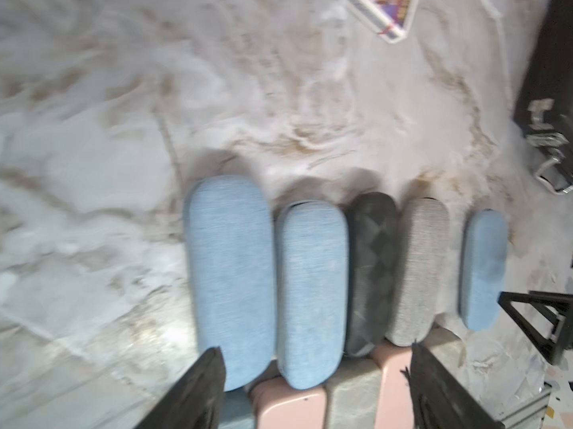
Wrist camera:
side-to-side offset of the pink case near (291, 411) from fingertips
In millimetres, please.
23 millimetres to the left
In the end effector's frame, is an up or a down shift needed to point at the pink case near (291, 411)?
down
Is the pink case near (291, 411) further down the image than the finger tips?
yes
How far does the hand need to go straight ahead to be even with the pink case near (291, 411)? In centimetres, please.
7.3 centimetres
